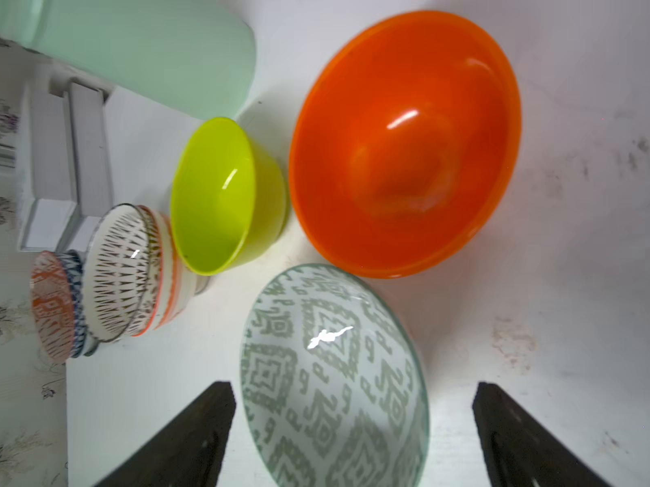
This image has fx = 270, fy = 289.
- spatial distance the grey-green bowl located at column 332, row 380 to the spot at pixel column 46, row 73 (mm): 692
- farther item, the spot at pixel column 370, row 123 vs the grey-green bowl located at column 332, row 380: grey-green bowl located at column 332, row 380
- the spot at pixel column 70, row 233 z distance from camera (mm): 475
